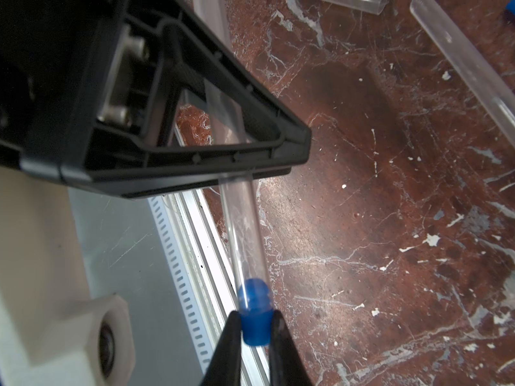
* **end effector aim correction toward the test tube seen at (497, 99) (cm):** 17.7 right / 7.5 up
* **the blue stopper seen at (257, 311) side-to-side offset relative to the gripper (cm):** 0.1 right
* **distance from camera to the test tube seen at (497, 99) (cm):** 15.8
